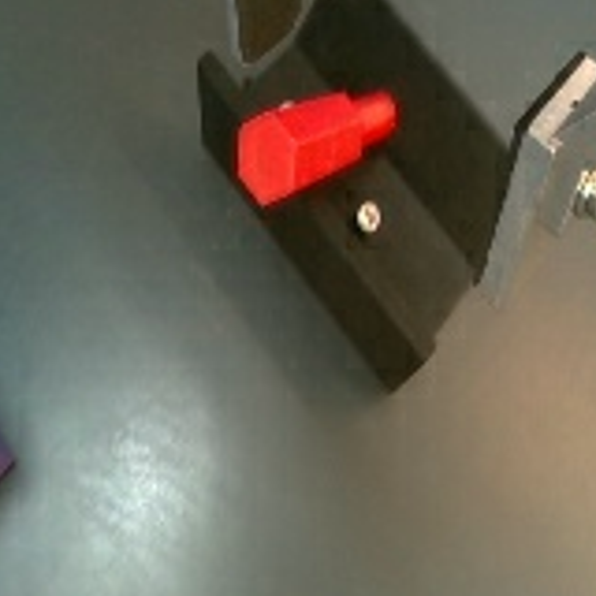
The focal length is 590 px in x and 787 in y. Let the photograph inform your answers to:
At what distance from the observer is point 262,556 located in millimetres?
230

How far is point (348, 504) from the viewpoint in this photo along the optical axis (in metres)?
0.238

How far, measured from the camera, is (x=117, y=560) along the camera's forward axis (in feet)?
0.735

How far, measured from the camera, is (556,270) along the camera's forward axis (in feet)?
0.894

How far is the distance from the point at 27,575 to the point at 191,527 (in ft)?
0.192

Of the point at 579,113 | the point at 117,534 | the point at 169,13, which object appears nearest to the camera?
the point at 579,113

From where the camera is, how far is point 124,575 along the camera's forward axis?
0.223 m

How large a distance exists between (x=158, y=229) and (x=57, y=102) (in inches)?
2.52

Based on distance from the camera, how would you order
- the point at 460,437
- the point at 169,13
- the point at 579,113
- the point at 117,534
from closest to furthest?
the point at 579,113 → the point at 117,534 → the point at 460,437 → the point at 169,13

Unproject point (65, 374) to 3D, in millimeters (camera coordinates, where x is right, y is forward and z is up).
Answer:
(-91, 237, -22)

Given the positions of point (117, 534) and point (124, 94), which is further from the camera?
point (124, 94)

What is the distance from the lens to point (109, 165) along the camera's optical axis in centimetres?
25.8

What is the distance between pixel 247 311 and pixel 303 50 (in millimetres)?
98

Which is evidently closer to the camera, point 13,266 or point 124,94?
point 13,266

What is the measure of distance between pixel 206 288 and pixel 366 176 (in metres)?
0.081

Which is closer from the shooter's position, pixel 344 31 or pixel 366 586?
pixel 366 586

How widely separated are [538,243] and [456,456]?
0.089 m

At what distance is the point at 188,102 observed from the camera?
0.270 meters

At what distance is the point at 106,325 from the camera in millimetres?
243

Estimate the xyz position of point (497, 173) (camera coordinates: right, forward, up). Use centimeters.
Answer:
(8.5, 24.3, 4.0)

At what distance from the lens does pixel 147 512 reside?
229mm

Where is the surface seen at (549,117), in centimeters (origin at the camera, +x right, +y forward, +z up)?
(4.5, 9.9, 2.4)

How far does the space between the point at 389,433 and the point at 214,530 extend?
76 mm
